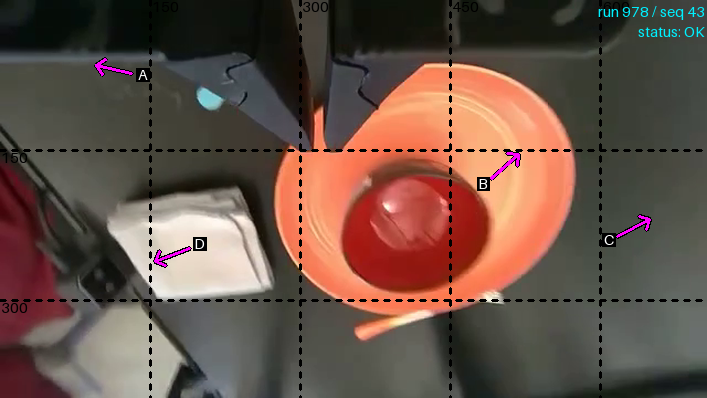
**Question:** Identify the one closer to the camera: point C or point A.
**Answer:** Point A.

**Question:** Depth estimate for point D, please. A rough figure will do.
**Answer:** 35 cm.

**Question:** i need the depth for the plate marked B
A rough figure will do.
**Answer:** 30 cm.

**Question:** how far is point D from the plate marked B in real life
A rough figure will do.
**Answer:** 35 cm.

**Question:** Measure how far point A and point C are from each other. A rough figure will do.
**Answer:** 53 cm.

